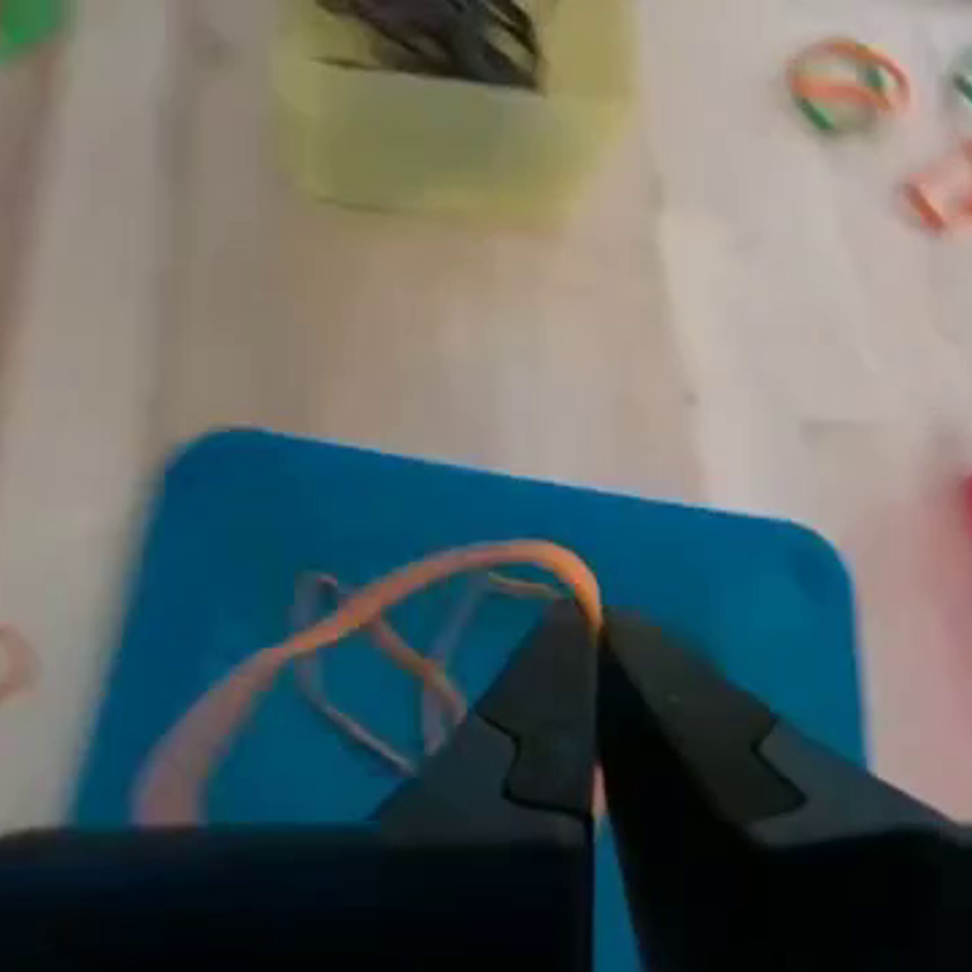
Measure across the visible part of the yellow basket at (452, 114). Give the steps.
True span ≈ 11.8 cm
Edges: (282, 112), (625, 112)
Span in the image = 625 − 282 = 343 px
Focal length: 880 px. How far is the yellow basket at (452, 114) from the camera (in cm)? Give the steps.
Distance = focal length × true span ÷ span in the image = 880 × 11.8 ÷ 343 = 30.3 cm
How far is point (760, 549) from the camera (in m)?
0.25
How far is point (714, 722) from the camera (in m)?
0.07
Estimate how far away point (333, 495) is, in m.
0.25
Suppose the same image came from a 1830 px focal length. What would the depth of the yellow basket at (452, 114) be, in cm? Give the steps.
Distance = focal length × true span ÷ span in the image = 1830 × 11.8 ÷ 343 = 63.0 cm
